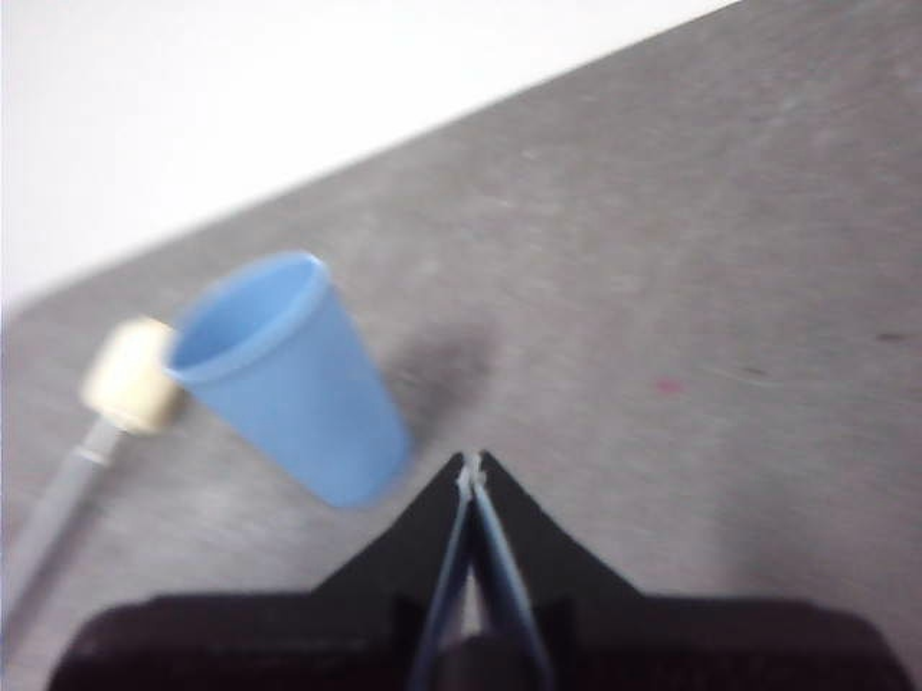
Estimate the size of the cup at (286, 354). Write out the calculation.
True size ≈ 12.8 cm
Opposite edges: (212, 289), (406, 459)
Size in pixels = sqrt((406 - 212)^2 + (459 - 289)^2) = 258 px
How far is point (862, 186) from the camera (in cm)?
34.8
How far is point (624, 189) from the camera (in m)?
0.46
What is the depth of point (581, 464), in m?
0.29
